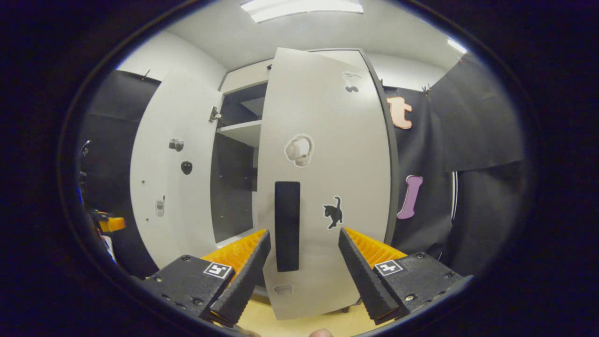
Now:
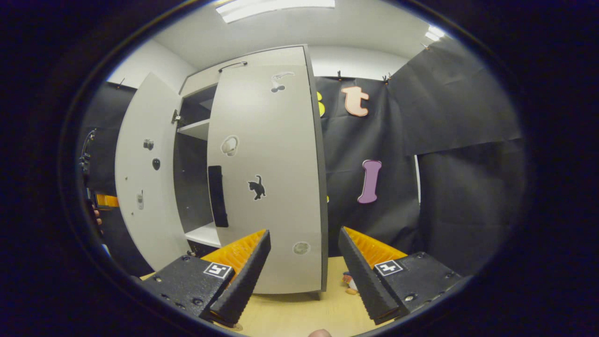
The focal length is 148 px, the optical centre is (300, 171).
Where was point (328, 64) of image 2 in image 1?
hidden
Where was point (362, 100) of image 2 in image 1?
[406, 112]
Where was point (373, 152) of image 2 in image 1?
[416, 167]
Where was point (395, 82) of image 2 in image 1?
[435, 94]
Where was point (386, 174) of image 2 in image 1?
[425, 190]
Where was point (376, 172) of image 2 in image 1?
[417, 187]
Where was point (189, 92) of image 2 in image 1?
[231, 88]
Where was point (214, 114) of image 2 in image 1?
[267, 113]
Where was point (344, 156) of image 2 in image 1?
hidden
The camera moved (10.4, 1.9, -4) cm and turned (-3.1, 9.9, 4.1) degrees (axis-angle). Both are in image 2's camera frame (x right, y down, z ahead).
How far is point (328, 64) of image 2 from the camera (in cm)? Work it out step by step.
Match in image 1: hidden, so can't triangulate
Depth by eye ~ 88.8 cm
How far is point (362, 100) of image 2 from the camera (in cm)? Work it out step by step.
Match in image 1: (406, 112)
Lens distortion: too large to triangulate
Depth by eye ~ 82.2 cm
